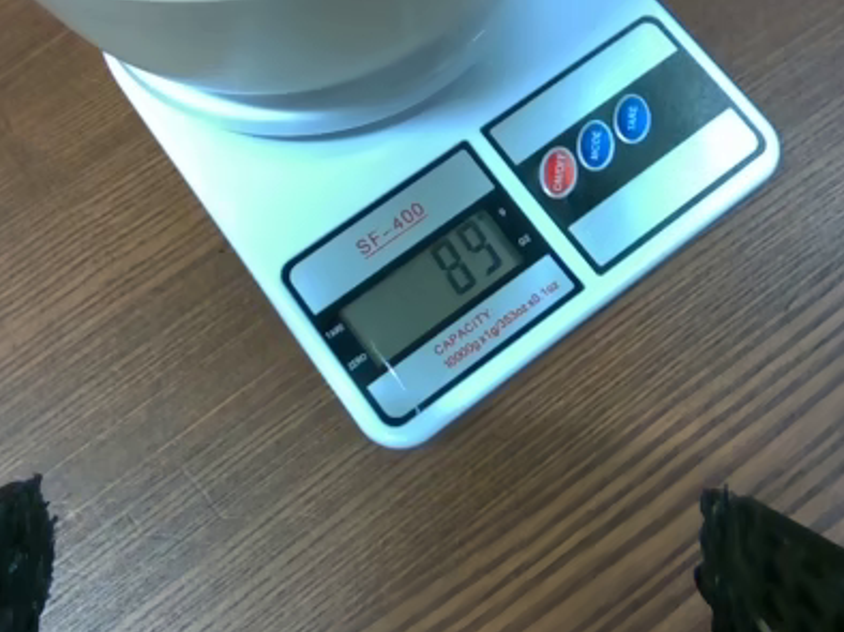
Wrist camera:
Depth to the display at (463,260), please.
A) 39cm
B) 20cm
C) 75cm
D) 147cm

B

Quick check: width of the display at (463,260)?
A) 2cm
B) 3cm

A

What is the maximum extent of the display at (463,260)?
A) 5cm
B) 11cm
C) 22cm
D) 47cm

A

